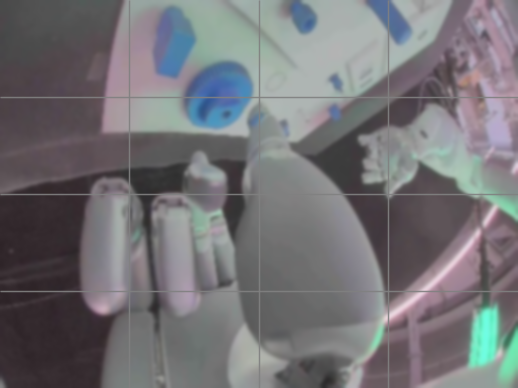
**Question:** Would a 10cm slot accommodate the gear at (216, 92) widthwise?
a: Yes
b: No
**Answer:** a

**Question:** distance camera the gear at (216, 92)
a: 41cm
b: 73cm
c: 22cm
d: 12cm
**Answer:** d

